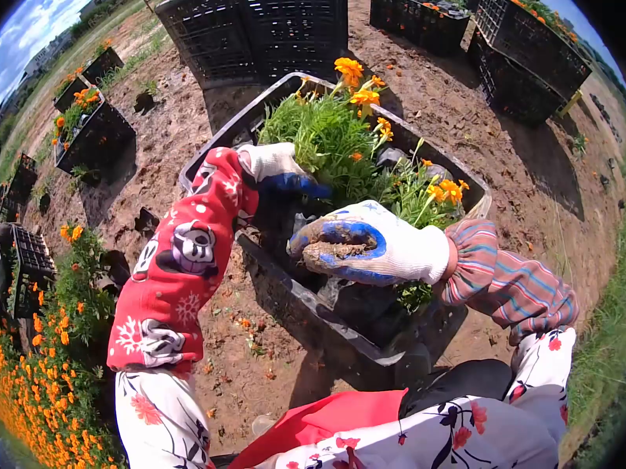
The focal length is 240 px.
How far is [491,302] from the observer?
0.688 feet

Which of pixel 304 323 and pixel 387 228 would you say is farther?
pixel 304 323

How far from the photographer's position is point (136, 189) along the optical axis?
697mm

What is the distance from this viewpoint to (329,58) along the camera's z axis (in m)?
0.712

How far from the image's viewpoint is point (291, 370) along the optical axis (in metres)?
0.526

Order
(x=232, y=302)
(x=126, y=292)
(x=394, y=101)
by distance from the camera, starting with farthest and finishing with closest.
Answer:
(x=394, y=101) > (x=232, y=302) > (x=126, y=292)

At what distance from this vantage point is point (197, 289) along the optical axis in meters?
0.221

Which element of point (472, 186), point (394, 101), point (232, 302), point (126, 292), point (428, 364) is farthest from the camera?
point (394, 101)

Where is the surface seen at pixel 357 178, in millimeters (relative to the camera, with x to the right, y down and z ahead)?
(64, -81, 336)

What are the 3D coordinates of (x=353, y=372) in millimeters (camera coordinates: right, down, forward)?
(104, 336, 512)

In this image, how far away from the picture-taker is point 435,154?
1.218ft

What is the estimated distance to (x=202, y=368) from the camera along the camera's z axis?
1.759 ft

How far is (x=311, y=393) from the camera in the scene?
19.89 inches

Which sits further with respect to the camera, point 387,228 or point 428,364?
point 428,364

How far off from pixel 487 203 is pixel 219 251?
1.351 feet

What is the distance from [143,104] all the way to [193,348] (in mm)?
1228

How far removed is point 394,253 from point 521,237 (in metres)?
0.708

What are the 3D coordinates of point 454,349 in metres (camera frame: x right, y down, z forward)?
(0.381, 0.293, 0.499)

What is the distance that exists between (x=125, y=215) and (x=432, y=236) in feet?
3.028

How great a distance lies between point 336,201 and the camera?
359 millimetres

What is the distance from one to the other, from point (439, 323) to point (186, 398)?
57.9 centimetres

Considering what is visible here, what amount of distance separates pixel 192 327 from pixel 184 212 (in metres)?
0.123
